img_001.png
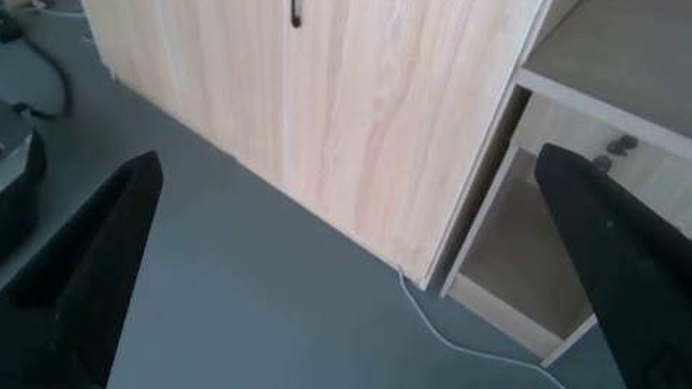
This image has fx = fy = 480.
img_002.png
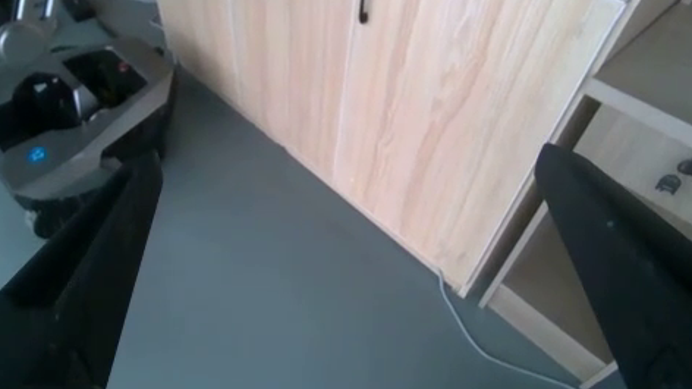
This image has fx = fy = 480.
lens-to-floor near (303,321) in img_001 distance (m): 1.030
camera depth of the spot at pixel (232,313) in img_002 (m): 1.019
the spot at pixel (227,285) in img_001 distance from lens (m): 1.057
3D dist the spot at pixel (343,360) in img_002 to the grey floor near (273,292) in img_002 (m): 0.207
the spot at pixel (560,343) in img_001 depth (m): 0.978
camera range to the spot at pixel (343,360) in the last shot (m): 0.995
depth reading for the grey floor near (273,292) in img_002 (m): 1.059
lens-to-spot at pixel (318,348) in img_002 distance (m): 1.002
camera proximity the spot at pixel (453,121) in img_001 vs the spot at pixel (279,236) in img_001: spot at pixel (453,121) in img_001
